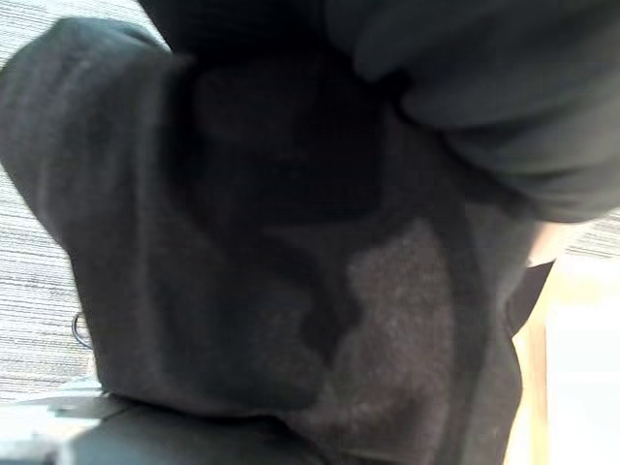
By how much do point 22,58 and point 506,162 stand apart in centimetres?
11.1

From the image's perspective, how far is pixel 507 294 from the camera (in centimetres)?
6.7

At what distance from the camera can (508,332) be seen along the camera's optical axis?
69 millimetres

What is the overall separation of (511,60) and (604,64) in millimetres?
13

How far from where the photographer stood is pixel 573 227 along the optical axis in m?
0.067

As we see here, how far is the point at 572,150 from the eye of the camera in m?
0.051

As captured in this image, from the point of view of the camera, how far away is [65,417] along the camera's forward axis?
0.063 meters

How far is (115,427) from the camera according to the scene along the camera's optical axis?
0.061 m

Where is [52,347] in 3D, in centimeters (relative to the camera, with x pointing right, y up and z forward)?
(-53.8, -21.4, 59.2)

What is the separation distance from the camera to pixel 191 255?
0.204 feet

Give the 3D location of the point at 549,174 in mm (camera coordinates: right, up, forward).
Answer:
(45, 13, 56)

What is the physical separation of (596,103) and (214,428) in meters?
0.092

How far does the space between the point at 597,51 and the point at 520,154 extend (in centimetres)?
1.8

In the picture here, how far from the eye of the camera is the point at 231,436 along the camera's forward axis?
2.48 inches

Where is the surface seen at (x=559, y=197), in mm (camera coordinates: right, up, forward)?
(49, 9, 60)

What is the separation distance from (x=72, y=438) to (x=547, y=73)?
0.103 m

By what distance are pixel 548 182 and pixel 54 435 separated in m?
0.109

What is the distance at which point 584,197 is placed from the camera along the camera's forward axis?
0.059 metres
